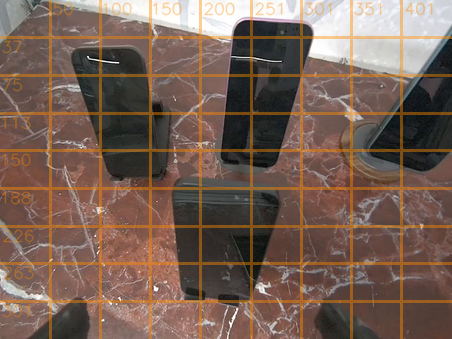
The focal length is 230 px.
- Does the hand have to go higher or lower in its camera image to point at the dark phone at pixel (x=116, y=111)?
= up
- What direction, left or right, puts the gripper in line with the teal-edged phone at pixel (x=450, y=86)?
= right
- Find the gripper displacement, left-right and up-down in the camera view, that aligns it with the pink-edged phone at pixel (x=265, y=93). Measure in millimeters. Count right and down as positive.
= (69, -52)
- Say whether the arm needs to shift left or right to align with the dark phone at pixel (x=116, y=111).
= left
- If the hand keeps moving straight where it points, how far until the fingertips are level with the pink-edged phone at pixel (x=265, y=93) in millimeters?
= 185
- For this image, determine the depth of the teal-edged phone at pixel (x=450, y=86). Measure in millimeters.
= 216
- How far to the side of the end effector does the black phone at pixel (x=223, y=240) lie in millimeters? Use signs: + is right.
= 20
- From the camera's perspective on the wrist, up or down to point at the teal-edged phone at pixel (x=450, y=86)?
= up
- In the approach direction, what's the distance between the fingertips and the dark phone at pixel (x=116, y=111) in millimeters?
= 198
